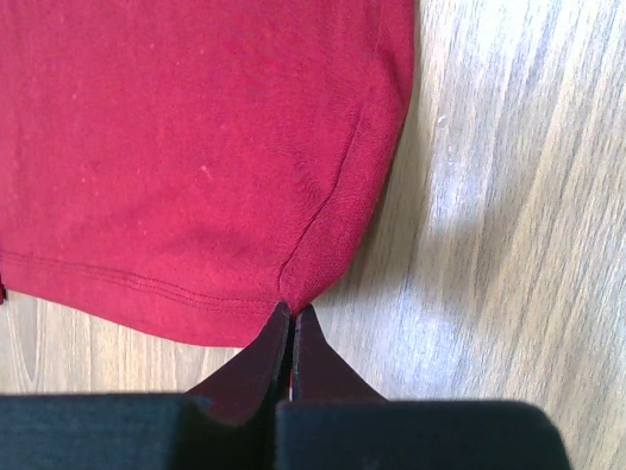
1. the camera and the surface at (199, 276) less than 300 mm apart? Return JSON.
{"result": true}
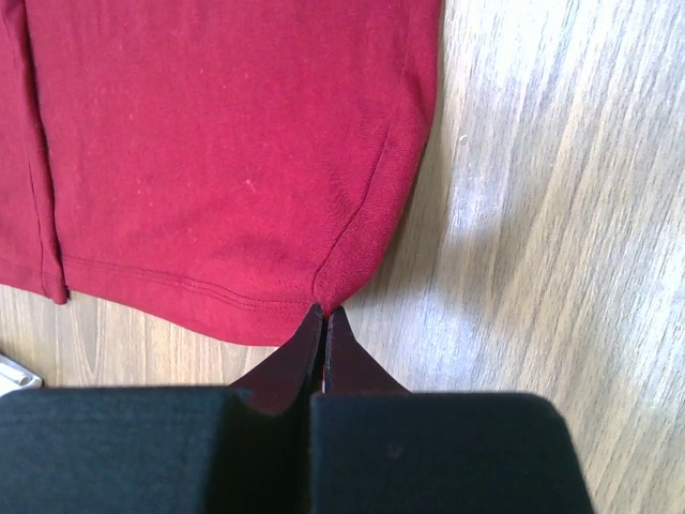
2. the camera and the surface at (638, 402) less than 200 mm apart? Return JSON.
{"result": true}
